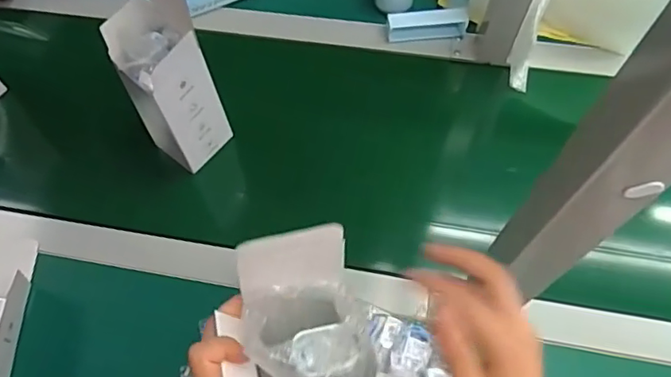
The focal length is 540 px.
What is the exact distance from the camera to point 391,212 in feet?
3.210

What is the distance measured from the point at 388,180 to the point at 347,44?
0.280m

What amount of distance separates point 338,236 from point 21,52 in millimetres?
723

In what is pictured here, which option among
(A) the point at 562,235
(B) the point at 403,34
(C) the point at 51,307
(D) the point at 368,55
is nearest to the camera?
(A) the point at 562,235

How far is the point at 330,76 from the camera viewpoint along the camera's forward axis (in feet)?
2.681

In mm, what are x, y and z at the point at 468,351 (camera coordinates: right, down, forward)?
(73, 91, 313)

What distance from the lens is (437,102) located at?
862 millimetres

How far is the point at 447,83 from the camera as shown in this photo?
83.4cm

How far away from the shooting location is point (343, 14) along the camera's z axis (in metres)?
0.808

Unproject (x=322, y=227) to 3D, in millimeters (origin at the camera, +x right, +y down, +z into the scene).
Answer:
(-9, 24, 337)

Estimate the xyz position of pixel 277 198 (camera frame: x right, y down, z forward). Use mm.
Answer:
(-96, 16, 885)

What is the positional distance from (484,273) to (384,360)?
0.755 ft

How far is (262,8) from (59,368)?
52.6 cm

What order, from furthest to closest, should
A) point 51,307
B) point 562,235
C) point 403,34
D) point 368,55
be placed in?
point 368,55 → point 403,34 → point 51,307 → point 562,235

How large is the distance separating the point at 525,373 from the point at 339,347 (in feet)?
0.343

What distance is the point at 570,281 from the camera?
25.93 inches

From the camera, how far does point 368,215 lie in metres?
0.952

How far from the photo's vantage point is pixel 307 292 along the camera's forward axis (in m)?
0.359

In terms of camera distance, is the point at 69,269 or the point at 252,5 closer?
the point at 69,269

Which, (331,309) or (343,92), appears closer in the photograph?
(331,309)

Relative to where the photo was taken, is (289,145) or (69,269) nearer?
(69,269)

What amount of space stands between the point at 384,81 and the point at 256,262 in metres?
0.555

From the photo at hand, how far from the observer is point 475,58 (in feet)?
2.342
